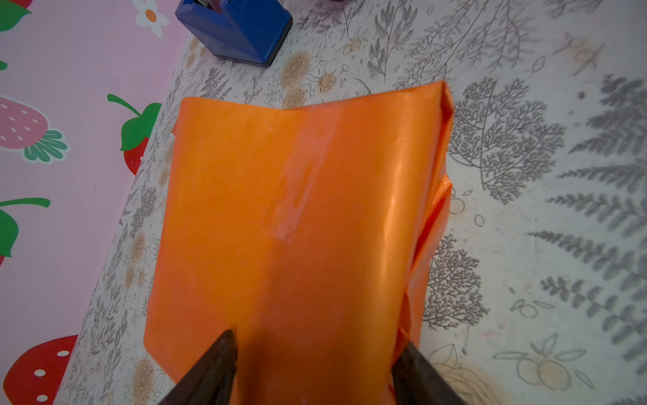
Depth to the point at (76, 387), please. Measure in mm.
343
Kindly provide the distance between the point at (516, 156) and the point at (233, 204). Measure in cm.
15.5
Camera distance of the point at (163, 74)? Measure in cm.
46.9
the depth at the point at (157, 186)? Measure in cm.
36.1
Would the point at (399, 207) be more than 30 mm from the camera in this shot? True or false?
True
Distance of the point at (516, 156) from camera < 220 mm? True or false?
True
